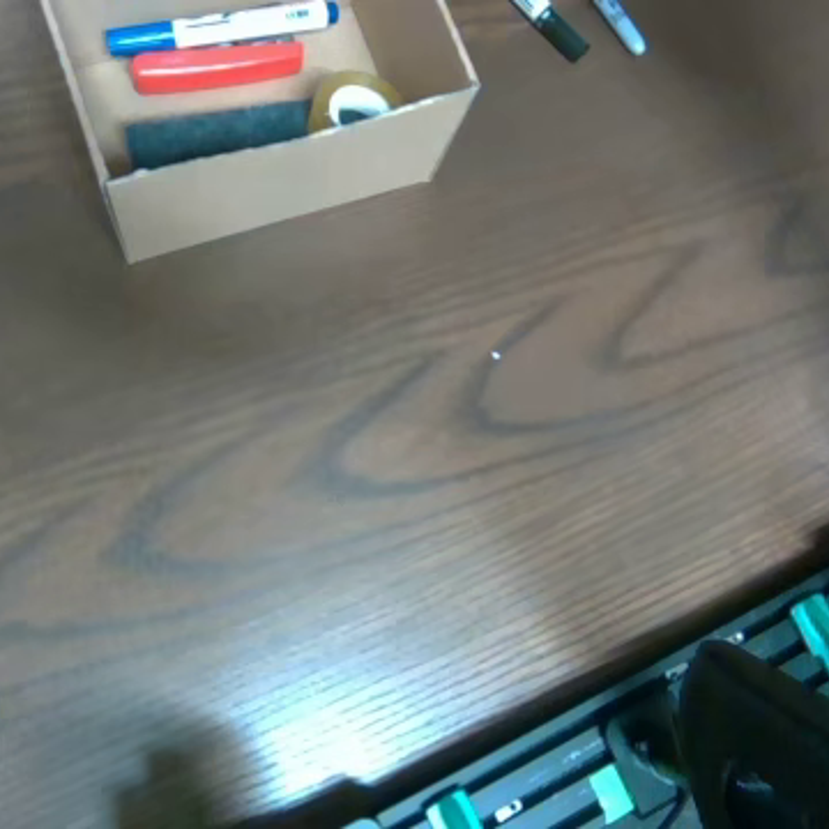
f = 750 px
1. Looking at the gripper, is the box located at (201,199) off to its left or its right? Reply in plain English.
From the hand's current position, the box located at (201,199) is to the left.
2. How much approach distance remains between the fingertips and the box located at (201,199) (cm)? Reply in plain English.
Depth-wise, along the approach, the box located at (201,199) lies in front of the fingers by 32 cm.
